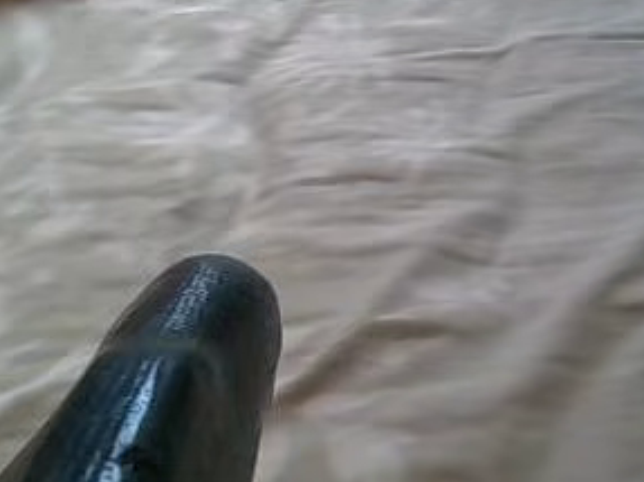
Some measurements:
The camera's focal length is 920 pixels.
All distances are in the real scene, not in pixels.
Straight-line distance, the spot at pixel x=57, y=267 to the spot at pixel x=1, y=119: 14cm.
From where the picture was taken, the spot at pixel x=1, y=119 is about 55cm away.
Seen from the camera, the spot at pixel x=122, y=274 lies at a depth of 45cm.
